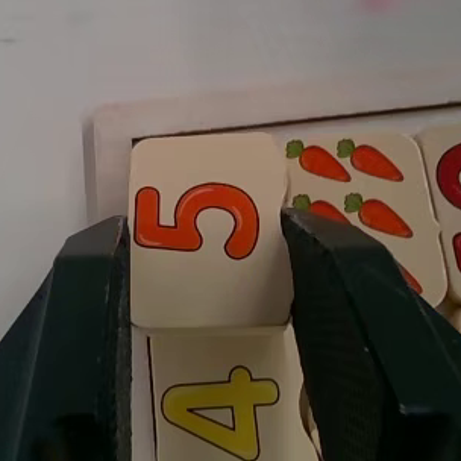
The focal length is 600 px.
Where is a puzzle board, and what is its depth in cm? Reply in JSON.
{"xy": [458, 163], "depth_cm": 11.6}
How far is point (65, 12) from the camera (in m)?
0.138
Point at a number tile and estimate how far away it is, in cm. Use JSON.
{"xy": [235, 454], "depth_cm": 10.6}
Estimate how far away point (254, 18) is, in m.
0.133
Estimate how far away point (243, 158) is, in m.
0.104
